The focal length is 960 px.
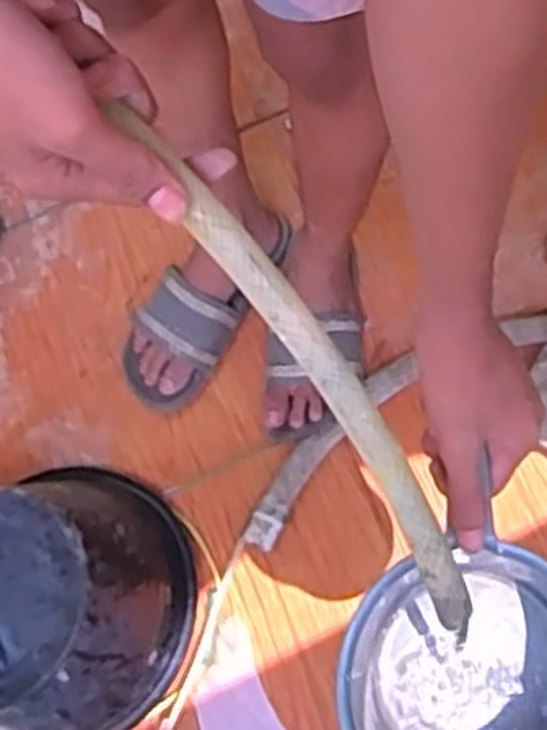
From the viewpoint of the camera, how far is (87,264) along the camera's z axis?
4.093 feet

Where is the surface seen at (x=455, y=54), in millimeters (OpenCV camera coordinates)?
(69, -119, 356)

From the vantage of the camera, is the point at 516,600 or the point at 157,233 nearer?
the point at 516,600

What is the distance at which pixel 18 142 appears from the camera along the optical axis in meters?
0.369

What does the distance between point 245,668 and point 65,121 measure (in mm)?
833

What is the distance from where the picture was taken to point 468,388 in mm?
533

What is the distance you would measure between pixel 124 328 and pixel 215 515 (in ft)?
0.855

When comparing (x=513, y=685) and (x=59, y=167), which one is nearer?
(x=59, y=167)

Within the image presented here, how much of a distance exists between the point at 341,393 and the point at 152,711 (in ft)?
2.376

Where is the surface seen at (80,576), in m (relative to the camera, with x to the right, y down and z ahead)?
(-0.171, 0.186, 0.912)

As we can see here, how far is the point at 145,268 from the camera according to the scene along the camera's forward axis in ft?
4.064

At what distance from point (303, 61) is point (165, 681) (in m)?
0.678

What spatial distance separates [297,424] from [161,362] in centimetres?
17.6

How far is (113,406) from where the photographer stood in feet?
3.901

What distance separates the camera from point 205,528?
1128 mm

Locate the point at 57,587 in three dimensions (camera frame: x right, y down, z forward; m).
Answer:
(-0.190, 0.196, 0.912)

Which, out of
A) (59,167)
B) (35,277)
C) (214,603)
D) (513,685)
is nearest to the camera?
(59,167)

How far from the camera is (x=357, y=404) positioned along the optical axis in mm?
450

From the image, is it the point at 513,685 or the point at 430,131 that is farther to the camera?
the point at 513,685

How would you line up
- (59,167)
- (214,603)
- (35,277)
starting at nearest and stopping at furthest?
1. (59,167)
2. (214,603)
3. (35,277)

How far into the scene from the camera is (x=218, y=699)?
1069mm

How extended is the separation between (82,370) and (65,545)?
0.323 m

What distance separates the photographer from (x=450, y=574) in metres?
0.495
